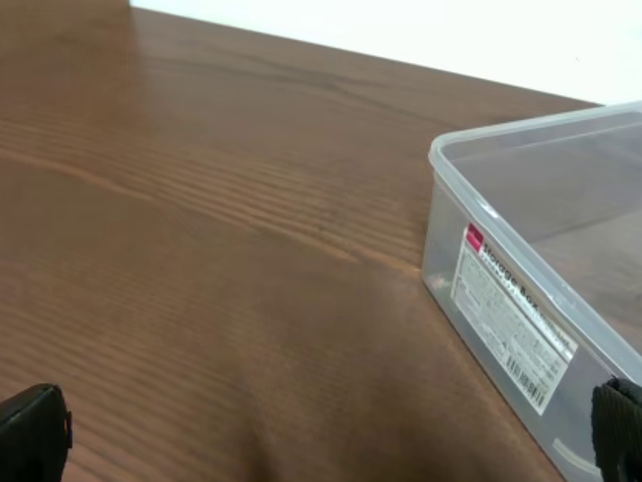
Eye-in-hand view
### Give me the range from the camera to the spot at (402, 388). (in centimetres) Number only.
26.9

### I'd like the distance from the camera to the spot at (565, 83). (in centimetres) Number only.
54.4

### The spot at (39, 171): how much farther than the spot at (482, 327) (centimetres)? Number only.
14.3

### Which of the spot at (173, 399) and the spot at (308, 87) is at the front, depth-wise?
spot at (173, 399)

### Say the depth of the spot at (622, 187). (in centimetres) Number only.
36.4

